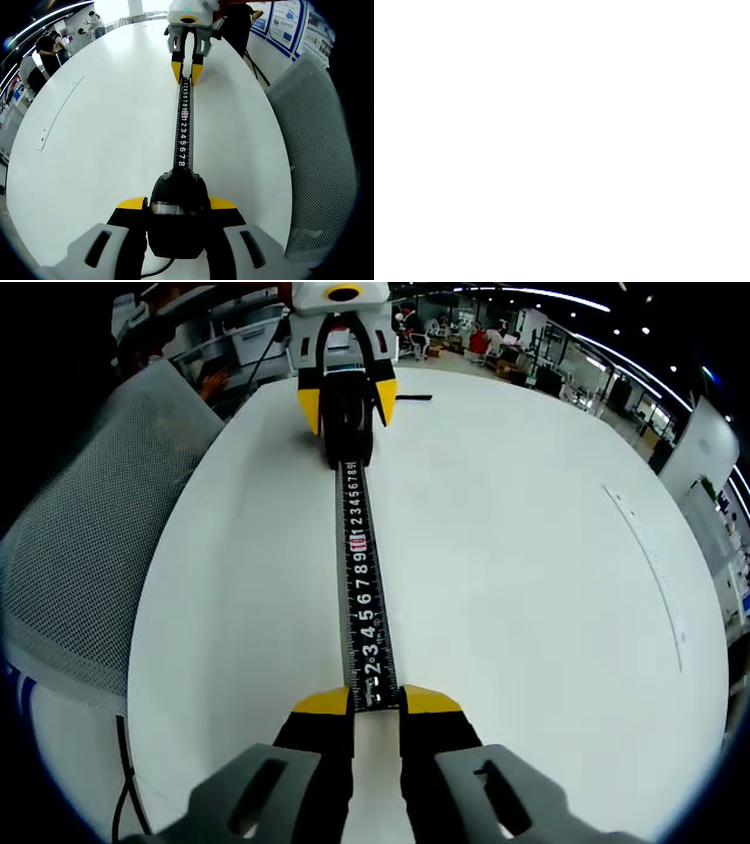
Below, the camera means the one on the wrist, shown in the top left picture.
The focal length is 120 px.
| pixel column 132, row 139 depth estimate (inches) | 7.0 |
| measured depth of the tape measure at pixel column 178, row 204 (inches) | 2.7 |
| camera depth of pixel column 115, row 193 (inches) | 5.6 |
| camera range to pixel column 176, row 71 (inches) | 8.5 |
